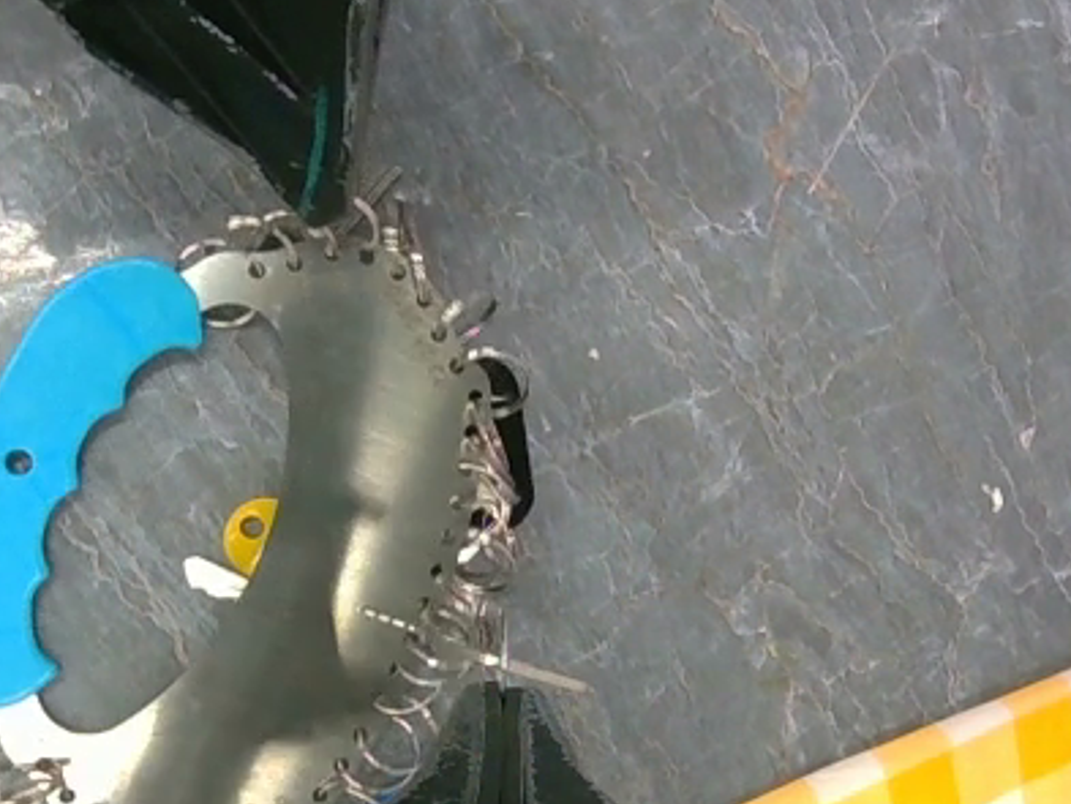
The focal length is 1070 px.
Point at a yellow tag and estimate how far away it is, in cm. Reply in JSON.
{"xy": [254, 519], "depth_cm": 27.9}
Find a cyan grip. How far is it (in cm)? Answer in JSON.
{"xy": [121, 314], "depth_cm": 26.4}
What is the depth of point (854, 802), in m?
0.334
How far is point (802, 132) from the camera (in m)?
0.333
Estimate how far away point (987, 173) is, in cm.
35.8
